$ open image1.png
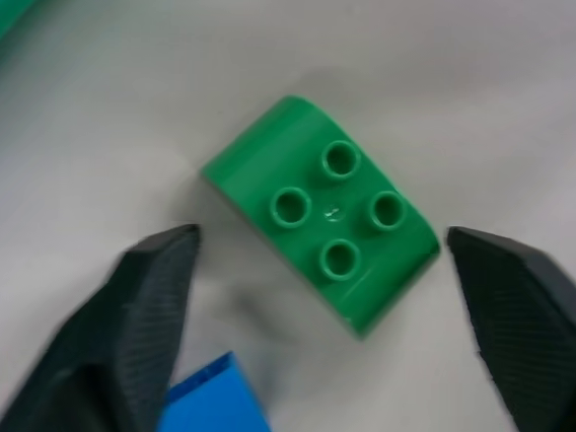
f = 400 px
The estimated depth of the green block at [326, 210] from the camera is 9.8 cm.
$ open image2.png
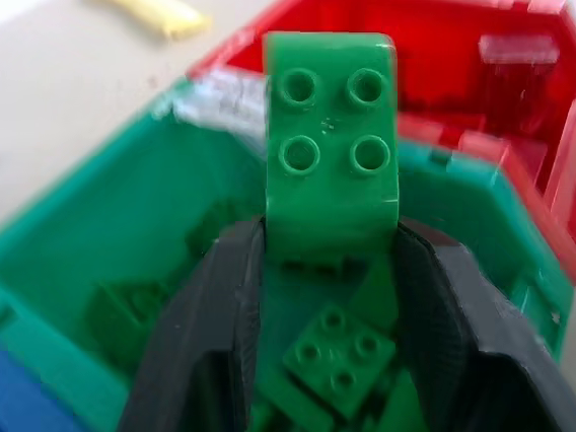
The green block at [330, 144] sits 9.2 cm from the camera.
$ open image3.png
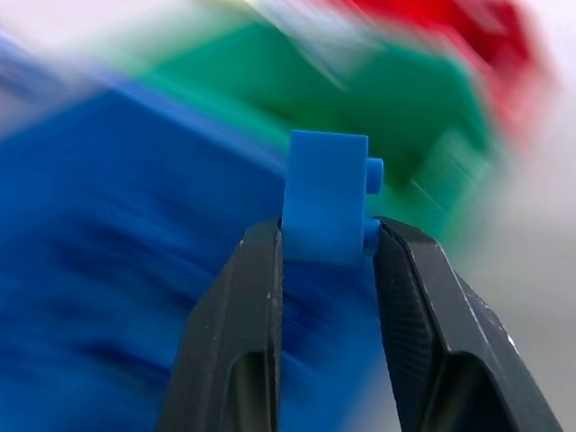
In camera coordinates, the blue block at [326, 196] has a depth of 8.9 cm.
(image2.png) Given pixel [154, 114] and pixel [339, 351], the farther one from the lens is pixel [154, 114].
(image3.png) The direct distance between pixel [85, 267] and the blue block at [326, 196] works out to 14.0 cm.
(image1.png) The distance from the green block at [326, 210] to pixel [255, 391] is 5.4 cm.
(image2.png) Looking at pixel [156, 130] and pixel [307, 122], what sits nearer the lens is pixel [307, 122].
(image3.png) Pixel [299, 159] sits 9.0 cm from the camera.
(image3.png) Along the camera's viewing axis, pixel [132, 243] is 19.3 cm out.
